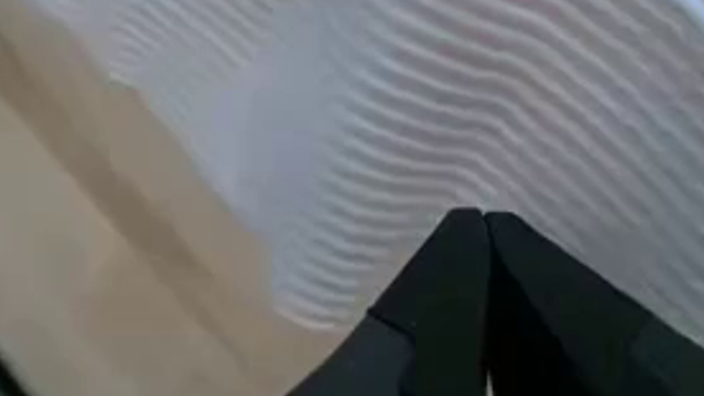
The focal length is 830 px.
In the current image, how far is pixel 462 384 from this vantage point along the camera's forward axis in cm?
6.5

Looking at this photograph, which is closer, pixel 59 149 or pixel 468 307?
pixel 468 307

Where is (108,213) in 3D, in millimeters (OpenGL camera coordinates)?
(-56, -3, -197)

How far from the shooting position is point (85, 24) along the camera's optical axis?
17.3 cm

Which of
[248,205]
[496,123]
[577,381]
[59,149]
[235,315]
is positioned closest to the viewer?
[577,381]

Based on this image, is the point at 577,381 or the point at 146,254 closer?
the point at 577,381

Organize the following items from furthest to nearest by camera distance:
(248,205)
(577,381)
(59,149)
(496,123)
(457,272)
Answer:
1. (59,149)
2. (248,205)
3. (496,123)
4. (457,272)
5. (577,381)

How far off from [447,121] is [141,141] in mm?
83

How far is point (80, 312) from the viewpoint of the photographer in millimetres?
225

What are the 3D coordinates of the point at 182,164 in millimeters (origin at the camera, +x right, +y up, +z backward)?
(-34, 7, -170)

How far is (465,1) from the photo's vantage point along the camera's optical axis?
107 millimetres

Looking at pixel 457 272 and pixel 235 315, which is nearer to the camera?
pixel 457 272

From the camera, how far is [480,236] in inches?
3.84

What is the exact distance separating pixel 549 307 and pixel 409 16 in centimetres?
5.2

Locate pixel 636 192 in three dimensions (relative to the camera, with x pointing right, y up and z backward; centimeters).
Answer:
(3.6, 0.1, -10.2)

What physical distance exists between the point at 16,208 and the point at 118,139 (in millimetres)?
63

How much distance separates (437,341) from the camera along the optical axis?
71mm

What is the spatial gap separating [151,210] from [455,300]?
0.12m

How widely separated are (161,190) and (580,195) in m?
0.10

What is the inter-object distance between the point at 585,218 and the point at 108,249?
0.13 metres

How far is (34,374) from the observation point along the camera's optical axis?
10.22 inches

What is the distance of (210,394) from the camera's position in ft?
0.64

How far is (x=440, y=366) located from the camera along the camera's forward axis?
6.7 cm
